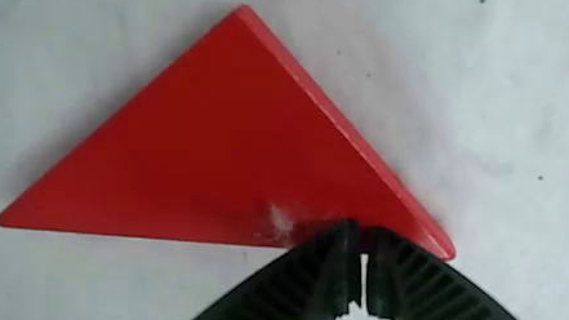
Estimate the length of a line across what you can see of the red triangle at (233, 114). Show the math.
True size ≈ 4.9 cm
Opposite edges: (225, 243), (241, 6)
Size in pixels = √((241 − 225)² + (243 − 6)²) = 238 px
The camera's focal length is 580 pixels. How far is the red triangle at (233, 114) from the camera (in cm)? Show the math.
Distance = focal length × true size / size in pixels = 580 × 4.9 / 238 = 11.9 cm
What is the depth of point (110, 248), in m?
0.13
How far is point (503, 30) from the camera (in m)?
0.12
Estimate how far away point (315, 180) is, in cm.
11.7
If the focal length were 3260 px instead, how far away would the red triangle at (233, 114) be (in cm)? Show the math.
Distance = focal length × true size / size in pixels = 3260 × 4.9 / 238 = 67.1 cm
